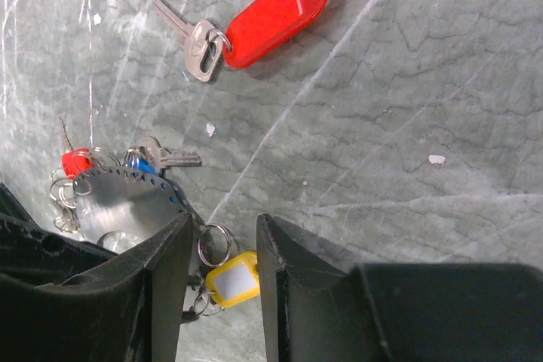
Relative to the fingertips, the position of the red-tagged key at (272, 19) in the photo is higher.
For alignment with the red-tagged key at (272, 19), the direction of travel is right.
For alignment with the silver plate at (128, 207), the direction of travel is left.
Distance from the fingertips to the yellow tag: 0.045 m.
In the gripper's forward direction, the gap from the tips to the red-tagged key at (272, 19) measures 0.038 m.
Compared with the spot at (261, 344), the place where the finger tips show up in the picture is higher.
